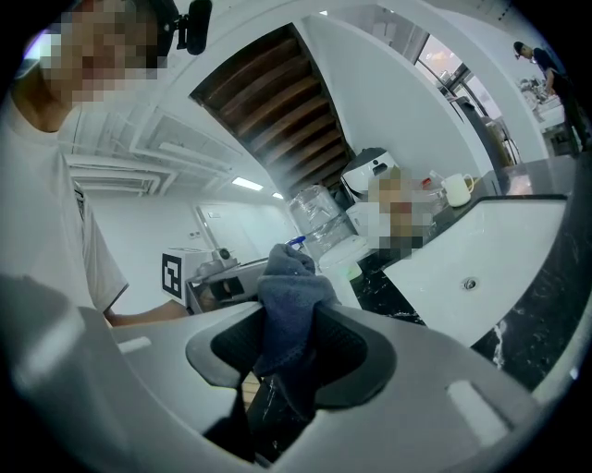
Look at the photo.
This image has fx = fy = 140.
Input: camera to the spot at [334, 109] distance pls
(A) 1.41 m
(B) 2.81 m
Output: A
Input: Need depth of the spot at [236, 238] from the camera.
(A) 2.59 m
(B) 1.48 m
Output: A
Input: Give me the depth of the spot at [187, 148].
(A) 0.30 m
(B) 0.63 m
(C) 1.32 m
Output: C
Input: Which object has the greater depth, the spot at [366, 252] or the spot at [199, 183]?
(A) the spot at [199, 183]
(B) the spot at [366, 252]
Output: A
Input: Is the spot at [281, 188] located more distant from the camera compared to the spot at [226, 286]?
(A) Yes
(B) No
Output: A
